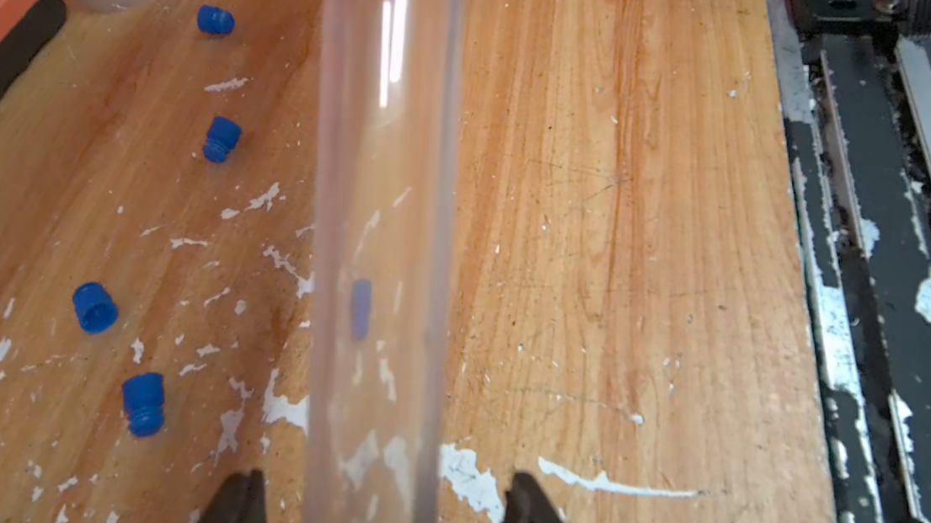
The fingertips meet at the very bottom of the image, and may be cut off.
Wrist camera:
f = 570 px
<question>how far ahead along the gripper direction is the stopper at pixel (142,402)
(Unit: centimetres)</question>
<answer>10.6cm</answer>
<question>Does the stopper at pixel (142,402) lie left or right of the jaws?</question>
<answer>left</answer>
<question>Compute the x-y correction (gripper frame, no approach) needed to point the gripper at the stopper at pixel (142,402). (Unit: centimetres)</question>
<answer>left: 10.0cm, then down: 9.2cm</answer>
